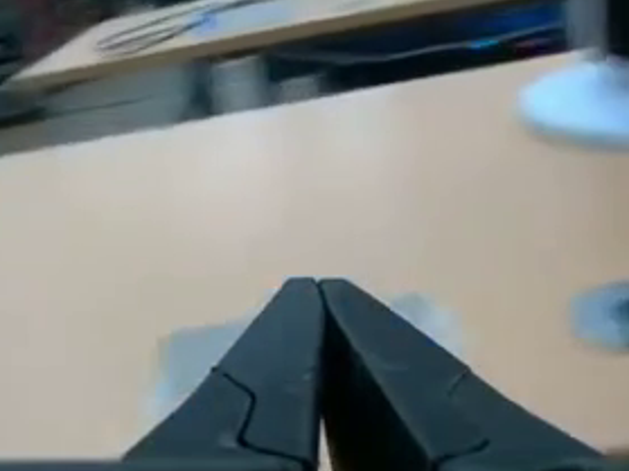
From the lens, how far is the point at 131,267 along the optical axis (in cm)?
59.5

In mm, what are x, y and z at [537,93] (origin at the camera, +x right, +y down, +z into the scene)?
(226, -146, 759)

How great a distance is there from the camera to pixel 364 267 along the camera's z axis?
518 mm

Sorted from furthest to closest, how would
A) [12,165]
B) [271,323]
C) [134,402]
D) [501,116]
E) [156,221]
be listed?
[12,165], [501,116], [156,221], [134,402], [271,323]

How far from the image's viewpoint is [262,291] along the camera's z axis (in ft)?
1.677

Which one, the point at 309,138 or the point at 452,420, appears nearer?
the point at 452,420

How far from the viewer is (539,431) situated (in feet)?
0.211

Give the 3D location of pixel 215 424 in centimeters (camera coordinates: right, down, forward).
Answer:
(-0.9, 1.6, 6.4)

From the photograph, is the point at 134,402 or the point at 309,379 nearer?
the point at 309,379

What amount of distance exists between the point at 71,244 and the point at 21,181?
0.285 m

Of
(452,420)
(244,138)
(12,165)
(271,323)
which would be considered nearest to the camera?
(452,420)

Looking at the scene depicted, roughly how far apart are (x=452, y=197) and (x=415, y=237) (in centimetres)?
7.0

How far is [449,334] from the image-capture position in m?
0.427

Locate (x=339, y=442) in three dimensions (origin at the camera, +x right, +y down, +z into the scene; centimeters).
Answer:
(0.3, 2.5, 9.1)

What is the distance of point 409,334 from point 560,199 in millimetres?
498

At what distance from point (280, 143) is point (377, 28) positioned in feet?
2.968

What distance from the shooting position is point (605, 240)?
1.612 ft

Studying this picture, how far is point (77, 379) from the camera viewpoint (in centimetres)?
45.5

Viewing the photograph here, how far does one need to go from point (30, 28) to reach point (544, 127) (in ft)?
12.790

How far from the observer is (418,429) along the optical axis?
6.5 centimetres

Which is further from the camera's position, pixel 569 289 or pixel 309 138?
pixel 309 138

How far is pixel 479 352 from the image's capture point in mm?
405

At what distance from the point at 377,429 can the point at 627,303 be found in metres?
0.383
